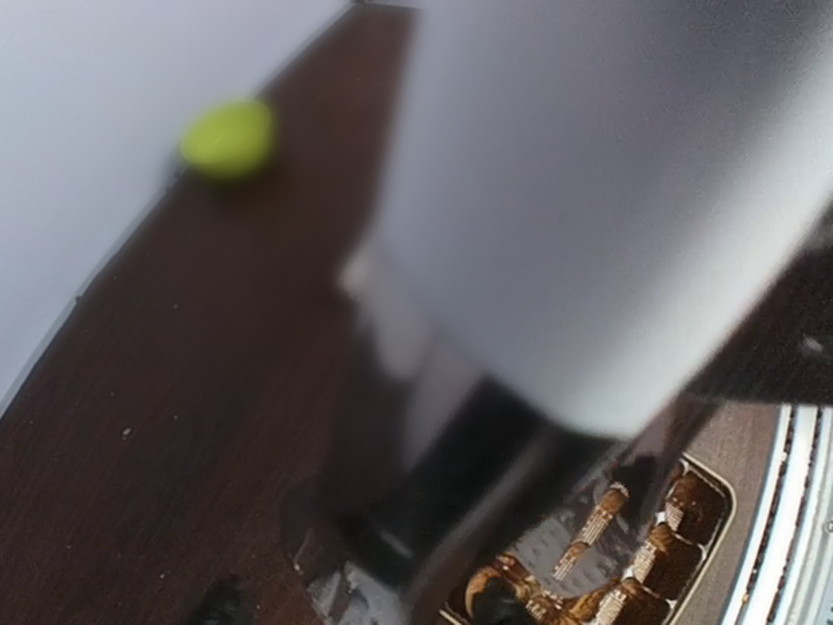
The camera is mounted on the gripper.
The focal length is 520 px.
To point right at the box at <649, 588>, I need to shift 21 centimetres to the right and 20 centimetres down.
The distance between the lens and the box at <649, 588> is 30 centimetres.
